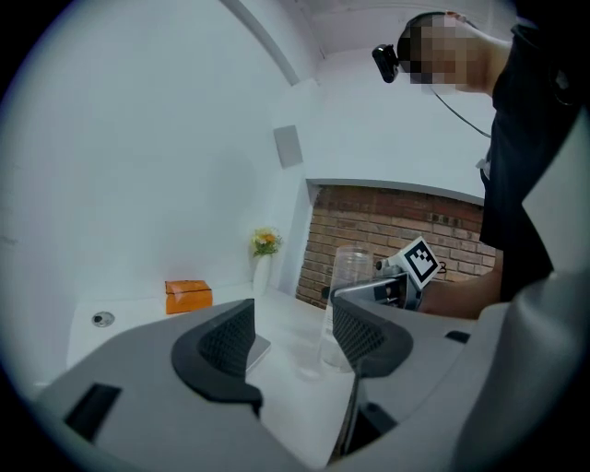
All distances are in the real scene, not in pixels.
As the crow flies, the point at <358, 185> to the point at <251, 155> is 58 centimeters.
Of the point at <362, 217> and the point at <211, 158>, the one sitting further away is the point at <362, 217>.
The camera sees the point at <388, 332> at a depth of 5 centimeters.
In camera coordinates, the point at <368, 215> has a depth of 75 centimeters.
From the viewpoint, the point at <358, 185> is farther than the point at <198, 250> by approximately 25 centimeters.
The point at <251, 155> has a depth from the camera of 60 centimeters.
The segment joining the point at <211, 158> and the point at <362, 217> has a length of 80 centimeters.
